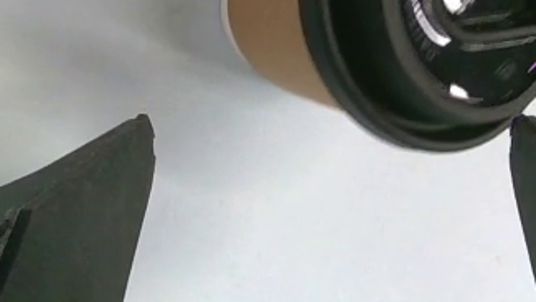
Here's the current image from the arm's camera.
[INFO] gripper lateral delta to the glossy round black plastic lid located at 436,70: 0.026 metres to the right
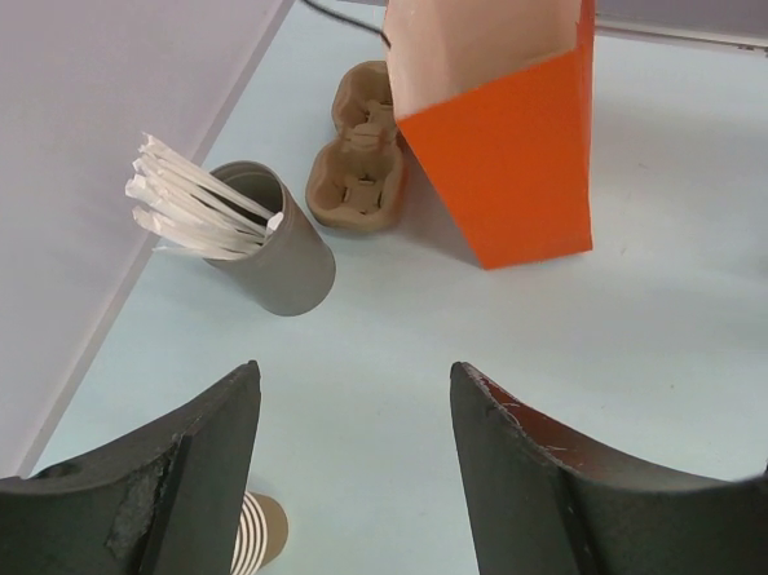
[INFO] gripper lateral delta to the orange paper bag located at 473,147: 0.084 metres to the right
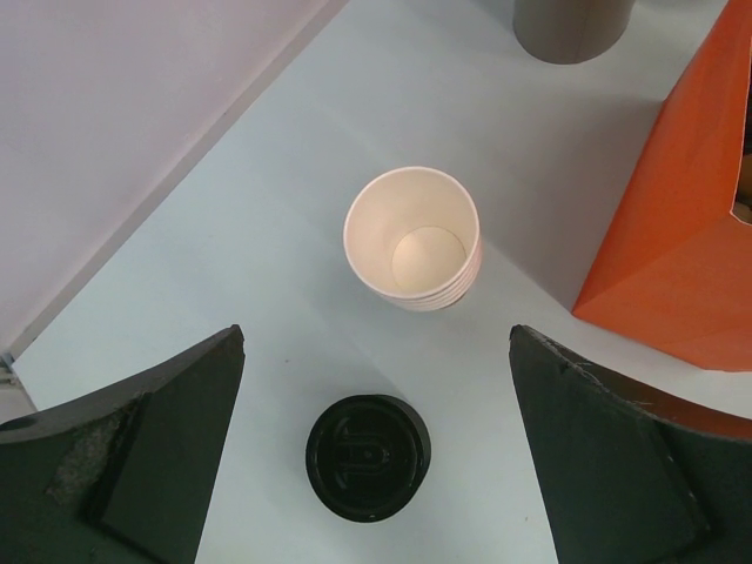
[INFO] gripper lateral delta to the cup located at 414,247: 0.031 metres to the right
